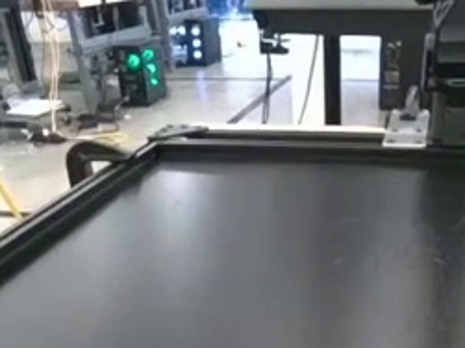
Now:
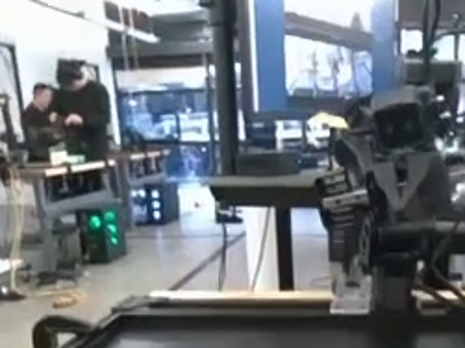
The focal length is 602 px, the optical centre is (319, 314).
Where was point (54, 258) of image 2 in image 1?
[94, 99]
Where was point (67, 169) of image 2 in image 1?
[101, 0]
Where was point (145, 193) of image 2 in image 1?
[185, 30]
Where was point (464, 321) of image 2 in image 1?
out of view
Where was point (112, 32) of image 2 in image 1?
out of view
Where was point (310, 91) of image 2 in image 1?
out of view
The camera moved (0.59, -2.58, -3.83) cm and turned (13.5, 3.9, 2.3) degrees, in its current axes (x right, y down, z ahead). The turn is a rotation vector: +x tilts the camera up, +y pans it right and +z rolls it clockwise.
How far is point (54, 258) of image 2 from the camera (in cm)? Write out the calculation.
In image 1: (94, 99)
Lens distortion: small
Corrected for the turn = (94, 99) rotated by (-13.5, -3.9, -2.3) degrees = (54, 255)
Parallax in y = 255 - 258 = -3 px, too small to triangulate
Estimated depth: about 466.6 cm
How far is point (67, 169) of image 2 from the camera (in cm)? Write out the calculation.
In image 1: (101, 0)
Lens distortion: small
Corrected for the turn = (101, 0) rotated by (-13.5, -3.9, -2.3) degrees = (65, 167)
Parallax in x = 65 - 67 = -2 px, too small to triangulate
Estimated depth: about 471.7 cm
